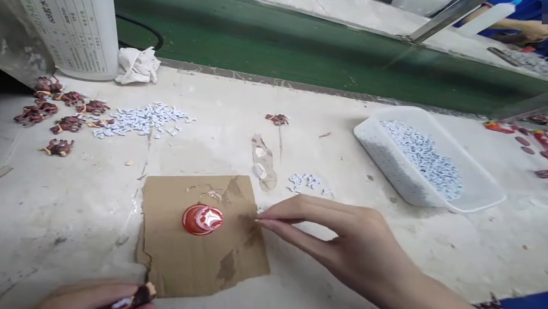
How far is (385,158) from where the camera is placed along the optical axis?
16.07 inches

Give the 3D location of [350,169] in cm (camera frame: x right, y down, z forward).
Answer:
(10.7, 2.8, 38.9)

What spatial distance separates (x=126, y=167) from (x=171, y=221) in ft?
0.294

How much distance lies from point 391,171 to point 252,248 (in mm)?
275

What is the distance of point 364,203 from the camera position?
367 mm

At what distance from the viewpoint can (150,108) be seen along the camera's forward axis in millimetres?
243

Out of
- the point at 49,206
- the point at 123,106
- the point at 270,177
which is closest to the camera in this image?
the point at 49,206

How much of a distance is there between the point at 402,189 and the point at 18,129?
1.699 ft

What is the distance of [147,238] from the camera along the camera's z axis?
0.602ft

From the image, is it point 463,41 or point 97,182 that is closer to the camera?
point 97,182

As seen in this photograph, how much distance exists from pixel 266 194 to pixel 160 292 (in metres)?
0.166

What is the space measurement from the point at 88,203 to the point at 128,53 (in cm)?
23.5

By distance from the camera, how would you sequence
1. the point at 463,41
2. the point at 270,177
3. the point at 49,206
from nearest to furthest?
the point at 49,206 → the point at 270,177 → the point at 463,41

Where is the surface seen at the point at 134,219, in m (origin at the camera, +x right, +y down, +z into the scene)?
(-0.135, 0.086, 0.186)

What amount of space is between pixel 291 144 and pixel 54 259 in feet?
1.059

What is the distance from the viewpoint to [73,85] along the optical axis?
199 millimetres

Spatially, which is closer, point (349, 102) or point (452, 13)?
point (349, 102)

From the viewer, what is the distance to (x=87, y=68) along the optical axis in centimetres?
19.3

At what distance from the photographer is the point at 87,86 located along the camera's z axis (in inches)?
8.23

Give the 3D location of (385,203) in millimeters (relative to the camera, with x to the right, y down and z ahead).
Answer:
(148, 91, 387)

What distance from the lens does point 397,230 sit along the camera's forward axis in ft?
1.227

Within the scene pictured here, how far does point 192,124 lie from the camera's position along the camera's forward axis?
0.888ft

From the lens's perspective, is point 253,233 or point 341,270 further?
point 253,233
